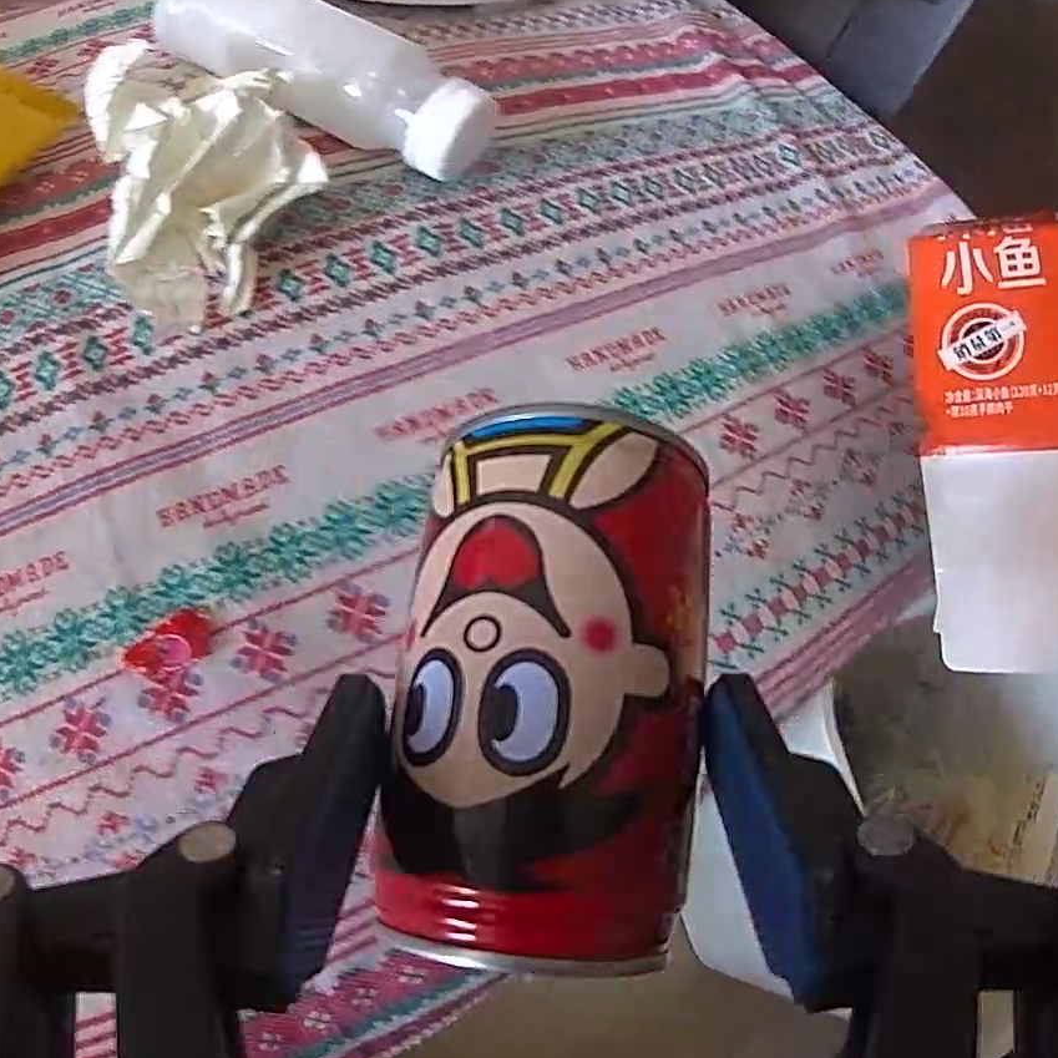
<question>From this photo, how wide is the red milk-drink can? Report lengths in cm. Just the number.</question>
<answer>4.4</answer>
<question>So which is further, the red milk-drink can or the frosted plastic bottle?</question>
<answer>frosted plastic bottle</answer>
